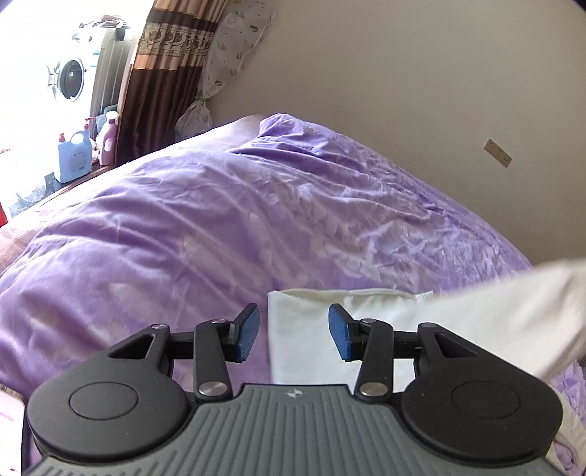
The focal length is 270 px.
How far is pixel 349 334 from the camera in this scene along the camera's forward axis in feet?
0.334

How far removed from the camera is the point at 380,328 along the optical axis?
0.097 meters

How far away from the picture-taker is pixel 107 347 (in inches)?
5.69

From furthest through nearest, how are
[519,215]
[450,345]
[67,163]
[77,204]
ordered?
[519,215], [67,163], [77,204], [450,345]

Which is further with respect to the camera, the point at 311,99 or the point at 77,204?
the point at 311,99

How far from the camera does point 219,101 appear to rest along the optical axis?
5.740ft

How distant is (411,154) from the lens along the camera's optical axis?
5.512ft

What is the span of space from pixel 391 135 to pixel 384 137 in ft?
0.167

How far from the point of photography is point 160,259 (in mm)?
245

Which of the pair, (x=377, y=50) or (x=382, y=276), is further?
(x=377, y=50)

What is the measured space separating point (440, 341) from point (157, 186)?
346mm

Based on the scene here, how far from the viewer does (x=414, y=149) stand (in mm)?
1658

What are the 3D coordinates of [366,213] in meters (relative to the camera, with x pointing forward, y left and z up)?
(0.569, -0.154, 0.066)

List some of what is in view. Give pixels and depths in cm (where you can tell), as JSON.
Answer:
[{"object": "washing machine", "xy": [68, 79]}, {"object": "shirt", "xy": [513, 311], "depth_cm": 55.5}, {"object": "beige wall", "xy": [403, 73], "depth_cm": 142.9}, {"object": "purple bedspread", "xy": [220, 227], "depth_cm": 32.6}, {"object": "white T-shirt", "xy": [308, 344], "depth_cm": 28.5}, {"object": "brown curtain", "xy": [161, 73], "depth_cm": 107.1}]

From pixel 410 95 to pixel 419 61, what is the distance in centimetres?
25.6

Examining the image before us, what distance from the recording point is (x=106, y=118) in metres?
1.214

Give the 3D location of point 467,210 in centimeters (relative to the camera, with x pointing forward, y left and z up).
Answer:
(107.3, -79.8, 15.6)

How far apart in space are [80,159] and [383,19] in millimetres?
2009
